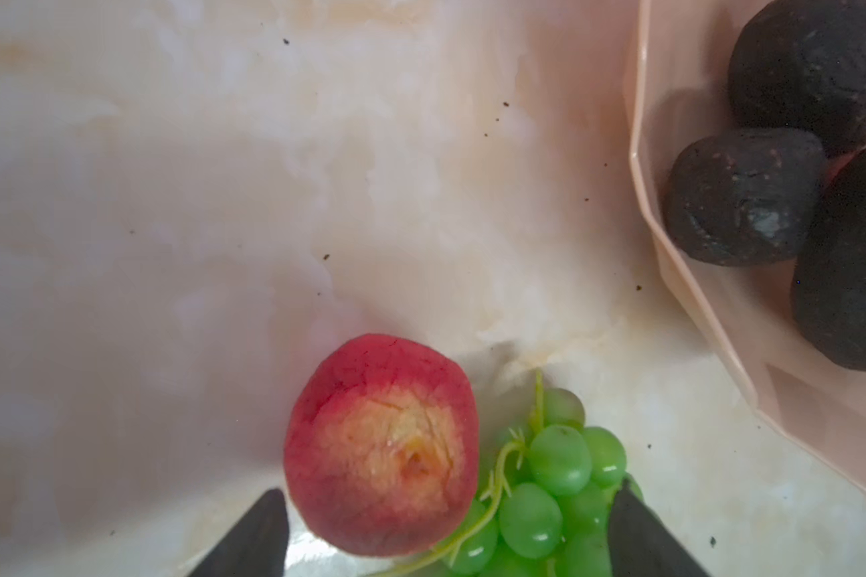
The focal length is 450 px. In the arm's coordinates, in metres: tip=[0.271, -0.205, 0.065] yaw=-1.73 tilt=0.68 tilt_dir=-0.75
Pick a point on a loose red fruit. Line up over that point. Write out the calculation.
Loose red fruit: at (381, 446)
Spot straight below the gripper: (422, 496)
Error right in the picture ≈ -0.010 m
Error up in the picture ≈ 0.012 m
Picture right, in the arm's axes = (cos(yaw), sin(yaw)) = (cos(-1.73), sin(-1.73)) = (-0.159, -0.987)
Picture up, in the arm's axes = (-sin(yaw), cos(yaw)) = (0.987, -0.159)
Move = error right × picture right + error up × picture up = -0.010 × (-0.159, -0.987) + 0.012 × (0.987, -0.159) = (0.013, 0.008) m
Target = tip + move = (0.271, -0.205) + (0.013, 0.008) = (0.284, -0.197) m
Distance to move = √(0.013² + 0.008²) = 0.015 m
Lined up already (within 0.02 m)? 0.015 < 0.02, so yes
